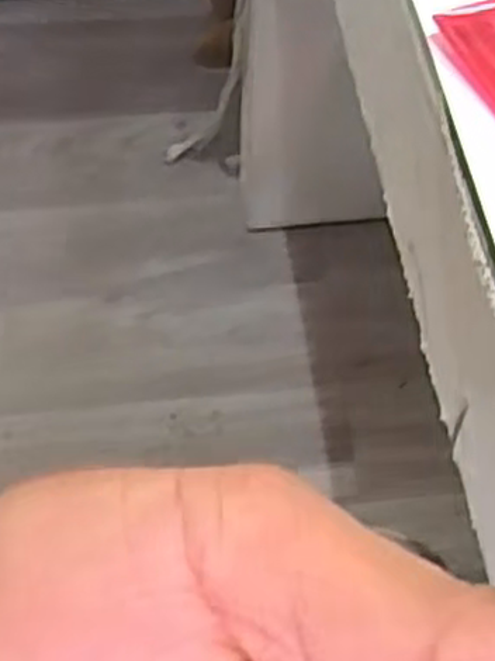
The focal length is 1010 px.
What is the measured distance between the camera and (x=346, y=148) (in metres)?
1.276

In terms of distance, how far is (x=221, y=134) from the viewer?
1.385 m

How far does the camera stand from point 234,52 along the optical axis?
117.7cm

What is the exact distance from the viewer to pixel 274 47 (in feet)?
3.966

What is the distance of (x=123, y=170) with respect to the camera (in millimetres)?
1455

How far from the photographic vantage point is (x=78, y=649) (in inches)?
5.37

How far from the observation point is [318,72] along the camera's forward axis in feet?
3.944

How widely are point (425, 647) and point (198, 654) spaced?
3.0 centimetres

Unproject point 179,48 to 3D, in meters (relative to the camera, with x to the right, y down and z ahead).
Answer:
(-0.106, -0.437, 1.535)

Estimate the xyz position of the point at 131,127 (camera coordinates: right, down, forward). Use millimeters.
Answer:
(-168, -297, 1458)

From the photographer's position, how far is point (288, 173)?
1349 millimetres

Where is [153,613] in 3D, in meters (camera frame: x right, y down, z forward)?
(-0.012, 0.036, 0.135)

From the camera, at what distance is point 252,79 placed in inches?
50.10
